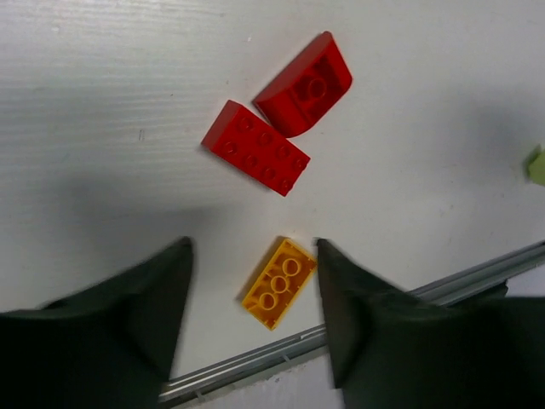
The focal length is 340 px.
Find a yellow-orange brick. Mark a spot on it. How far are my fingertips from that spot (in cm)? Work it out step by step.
Where the fingertips would meet: at (254, 245), depth ≈ 14.9 cm
Yellow-orange brick: at (278, 284), depth ≈ 25.9 cm
Ahead = object depth - fingertip depth = 25.9 - 14.9 = 11.0 cm
Right of the fingertips ≈ 1.5 cm
Down from the fingertips ≈ 4.2 cm
Distance = √(ahead² + right² + down²) = √(11.0² + 1.5² + 4.2²) = 11.9 cm
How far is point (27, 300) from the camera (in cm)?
19.3
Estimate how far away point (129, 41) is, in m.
0.16
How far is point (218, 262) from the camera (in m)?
0.25
